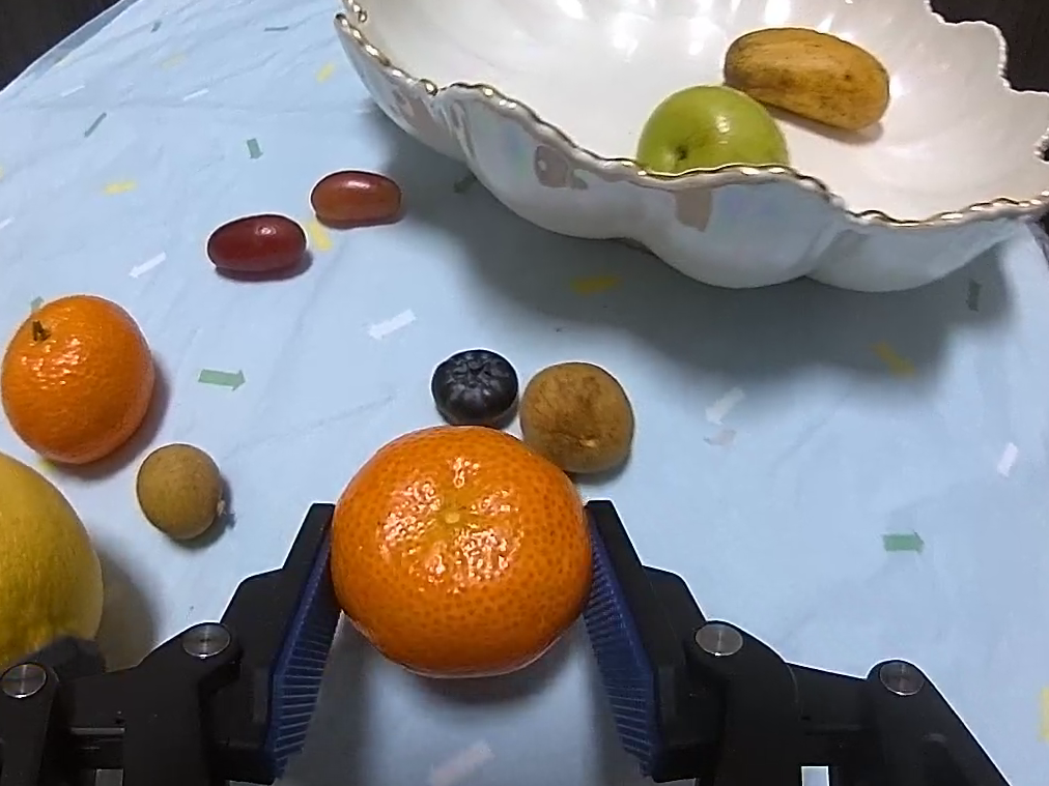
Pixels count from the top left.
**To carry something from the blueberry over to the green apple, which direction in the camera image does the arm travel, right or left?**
right

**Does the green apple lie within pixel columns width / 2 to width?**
yes

